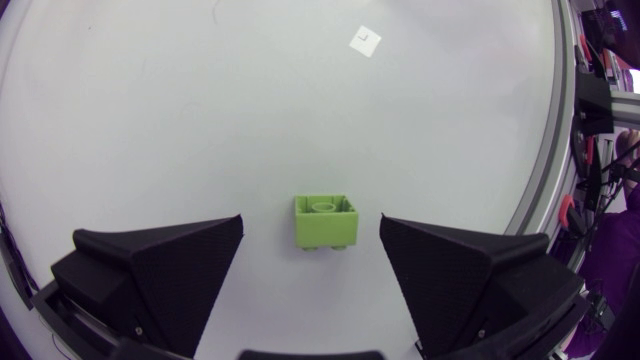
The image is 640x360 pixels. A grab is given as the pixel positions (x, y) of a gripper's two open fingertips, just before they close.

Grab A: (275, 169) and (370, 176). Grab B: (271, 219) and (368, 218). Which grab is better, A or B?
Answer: B

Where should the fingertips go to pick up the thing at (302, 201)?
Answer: [[320, 248], [322, 179]]

